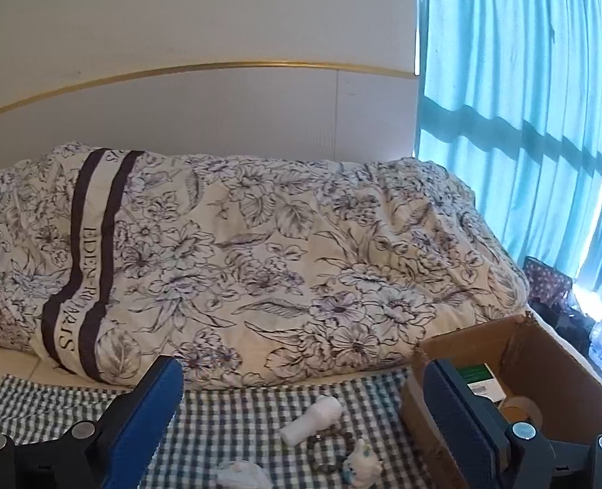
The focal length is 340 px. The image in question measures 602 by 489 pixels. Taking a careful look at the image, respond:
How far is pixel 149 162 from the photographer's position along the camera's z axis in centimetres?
83.0

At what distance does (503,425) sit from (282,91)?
1.235 m

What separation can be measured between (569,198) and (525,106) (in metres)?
0.686

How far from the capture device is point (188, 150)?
117.0 centimetres

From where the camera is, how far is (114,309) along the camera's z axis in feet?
1.940

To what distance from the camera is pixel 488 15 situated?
1118mm

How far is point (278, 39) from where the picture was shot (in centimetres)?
106.3

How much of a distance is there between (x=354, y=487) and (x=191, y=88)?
123.1 centimetres

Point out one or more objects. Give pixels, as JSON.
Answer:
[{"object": "dark beaded bracelet", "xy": [324, 448]}]

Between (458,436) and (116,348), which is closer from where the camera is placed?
(458,436)

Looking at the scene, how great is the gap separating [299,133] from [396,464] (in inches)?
43.20

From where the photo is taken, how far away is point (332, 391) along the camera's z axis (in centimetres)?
52.6

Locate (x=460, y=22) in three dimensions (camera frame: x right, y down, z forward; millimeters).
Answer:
(688, -987, 1137)

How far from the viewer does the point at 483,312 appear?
576mm

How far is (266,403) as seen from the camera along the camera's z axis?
1.632 feet

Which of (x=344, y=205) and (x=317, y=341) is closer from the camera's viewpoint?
(x=317, y=341)

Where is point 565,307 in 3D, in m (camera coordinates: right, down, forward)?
(1.566, 0.339, 1.536)

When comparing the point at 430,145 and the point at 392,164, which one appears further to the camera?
the point at 430,145
